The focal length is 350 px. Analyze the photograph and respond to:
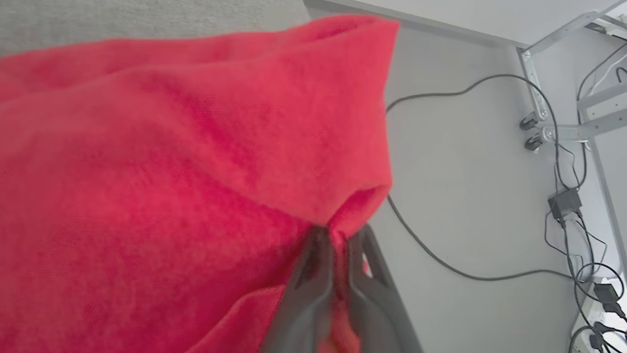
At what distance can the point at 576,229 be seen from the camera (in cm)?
88.3

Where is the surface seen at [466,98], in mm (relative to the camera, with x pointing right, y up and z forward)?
(370, 186, 821)

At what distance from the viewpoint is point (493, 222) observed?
766mm

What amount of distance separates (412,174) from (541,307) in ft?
1.484

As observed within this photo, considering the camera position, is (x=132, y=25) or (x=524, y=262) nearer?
(x=132, y=25)

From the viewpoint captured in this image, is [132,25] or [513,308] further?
[513,308]

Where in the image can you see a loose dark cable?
(447, 266)

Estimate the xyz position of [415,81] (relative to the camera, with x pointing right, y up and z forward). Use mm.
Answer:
(232, 214, 774)

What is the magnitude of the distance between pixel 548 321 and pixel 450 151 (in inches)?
17.97

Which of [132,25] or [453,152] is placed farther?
[453,152]

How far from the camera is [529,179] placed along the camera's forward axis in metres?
0.850

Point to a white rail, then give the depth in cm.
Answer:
(590,111), 86.1 cm

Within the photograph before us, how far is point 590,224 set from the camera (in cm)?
89.9

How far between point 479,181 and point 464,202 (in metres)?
0.074

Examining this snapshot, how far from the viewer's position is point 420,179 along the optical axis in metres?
0.714

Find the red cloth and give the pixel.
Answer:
(126, 201)

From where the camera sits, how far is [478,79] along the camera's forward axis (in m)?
0.855

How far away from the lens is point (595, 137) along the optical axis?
2.809 feet

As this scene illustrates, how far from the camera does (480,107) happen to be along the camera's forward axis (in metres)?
0.834

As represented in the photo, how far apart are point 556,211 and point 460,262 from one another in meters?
0.349

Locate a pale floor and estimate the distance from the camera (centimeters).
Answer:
(468, 186), 76.0 centimeters
